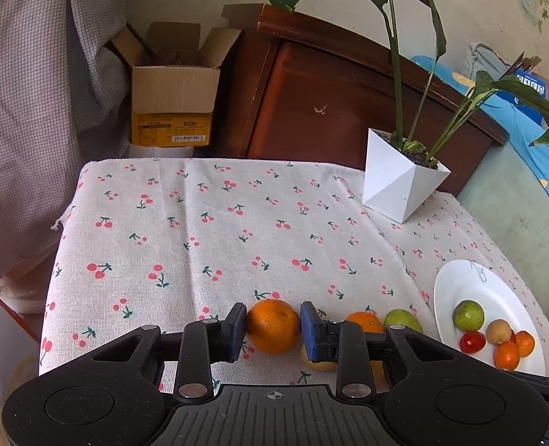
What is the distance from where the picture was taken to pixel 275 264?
213 mm

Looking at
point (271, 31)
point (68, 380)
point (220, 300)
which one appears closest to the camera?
point (68, 380)

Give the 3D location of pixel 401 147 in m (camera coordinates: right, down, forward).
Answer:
(0.145, -0.089, 0.291)

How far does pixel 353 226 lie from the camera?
0.935ft

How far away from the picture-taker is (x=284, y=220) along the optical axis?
257 millimetres

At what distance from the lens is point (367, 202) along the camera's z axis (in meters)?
0.326

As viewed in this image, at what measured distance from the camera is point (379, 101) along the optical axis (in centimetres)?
29.9

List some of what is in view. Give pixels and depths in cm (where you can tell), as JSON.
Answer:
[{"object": "desk", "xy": [208, 245], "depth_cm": 20.5}, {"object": "yellowish fruit", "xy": [319, 365]}]

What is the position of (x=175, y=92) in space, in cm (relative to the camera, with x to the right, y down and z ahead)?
(-13.8, -18.5, 34.5)

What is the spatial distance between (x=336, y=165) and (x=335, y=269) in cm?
17.5

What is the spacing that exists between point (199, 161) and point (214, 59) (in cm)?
24.2

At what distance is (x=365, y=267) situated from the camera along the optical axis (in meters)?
0.240

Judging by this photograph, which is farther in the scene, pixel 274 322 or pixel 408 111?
pixel 408 111

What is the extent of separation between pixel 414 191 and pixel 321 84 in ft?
0.514

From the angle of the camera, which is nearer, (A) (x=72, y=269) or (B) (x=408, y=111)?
(A) (x=72, y=269)

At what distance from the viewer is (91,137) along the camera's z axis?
12.61 inches

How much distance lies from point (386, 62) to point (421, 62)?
19.51 inches

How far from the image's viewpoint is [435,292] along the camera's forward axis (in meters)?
0.219
